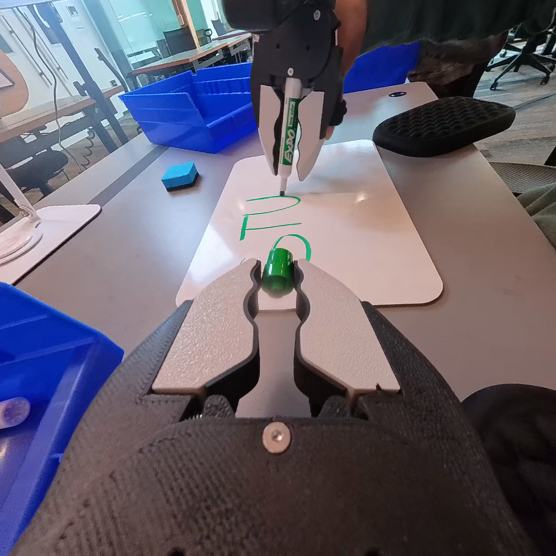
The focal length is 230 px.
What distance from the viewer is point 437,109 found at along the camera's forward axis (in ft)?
1.20

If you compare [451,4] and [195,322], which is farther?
[451,4]

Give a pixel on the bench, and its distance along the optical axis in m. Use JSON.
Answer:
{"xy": [120, 255], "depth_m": 0.291}

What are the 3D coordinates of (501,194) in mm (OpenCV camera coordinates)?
(229, -86, 239)

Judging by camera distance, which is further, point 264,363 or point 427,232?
point 427,232

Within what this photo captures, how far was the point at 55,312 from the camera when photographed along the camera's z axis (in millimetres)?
129

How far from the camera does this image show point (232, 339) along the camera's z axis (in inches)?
3.06

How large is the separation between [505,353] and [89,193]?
0.62 meters

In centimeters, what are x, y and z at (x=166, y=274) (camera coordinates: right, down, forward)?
(-12.0, -0.4, 25.2)

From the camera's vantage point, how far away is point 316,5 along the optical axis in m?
0.20

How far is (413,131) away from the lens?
0.33m

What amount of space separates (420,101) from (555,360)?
503 millimetres

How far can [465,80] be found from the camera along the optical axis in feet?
2.49

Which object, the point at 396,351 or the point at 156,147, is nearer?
the point at 396,351

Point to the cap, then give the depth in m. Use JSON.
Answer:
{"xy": [277, 272], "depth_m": 0.121}

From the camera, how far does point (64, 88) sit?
3.83 metres

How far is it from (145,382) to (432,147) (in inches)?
15.46

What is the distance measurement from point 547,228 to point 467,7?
0.24 m

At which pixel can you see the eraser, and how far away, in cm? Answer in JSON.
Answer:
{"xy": [179, 176], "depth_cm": 37.2}

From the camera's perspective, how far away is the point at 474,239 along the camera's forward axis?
20.7 cm
